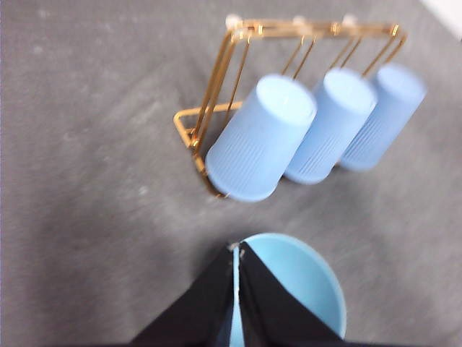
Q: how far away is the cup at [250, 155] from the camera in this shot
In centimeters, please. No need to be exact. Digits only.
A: 30
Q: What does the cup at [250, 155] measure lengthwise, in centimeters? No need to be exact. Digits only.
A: 13
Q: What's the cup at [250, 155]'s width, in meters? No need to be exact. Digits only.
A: 0.07
